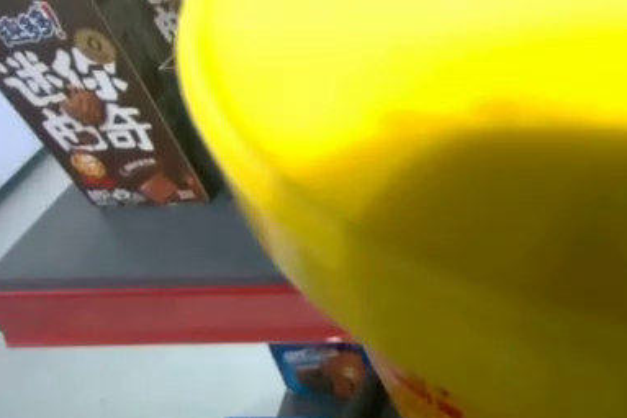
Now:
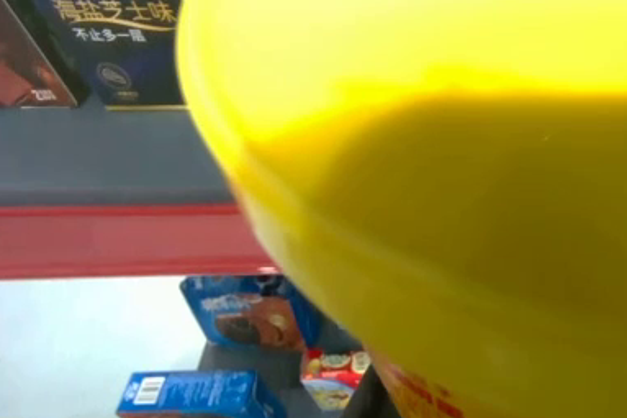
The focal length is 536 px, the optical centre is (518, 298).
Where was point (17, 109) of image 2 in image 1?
[165, 205]
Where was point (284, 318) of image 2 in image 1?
[355, 371]
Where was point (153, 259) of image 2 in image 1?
[264, 329]
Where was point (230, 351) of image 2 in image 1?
[307, 400]
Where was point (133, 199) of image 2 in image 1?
[252, 280]
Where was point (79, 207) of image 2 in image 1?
[211, 287]
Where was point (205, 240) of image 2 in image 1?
[306, 313]
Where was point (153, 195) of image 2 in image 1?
[267, 277]
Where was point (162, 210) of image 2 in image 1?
[275, 290]
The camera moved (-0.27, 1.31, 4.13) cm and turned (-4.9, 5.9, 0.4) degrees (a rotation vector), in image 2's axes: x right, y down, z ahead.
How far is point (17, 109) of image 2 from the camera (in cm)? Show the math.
Match in image 1: (165, 205)
Lens distortion: too large to triangulate
Depth by eye ≈ 30.4 cm
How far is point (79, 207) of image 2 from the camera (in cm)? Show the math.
Match in image 1: (211, 287)
Lens distortion: too large to triangulate
Depth by eye ≈ 26.5 cm
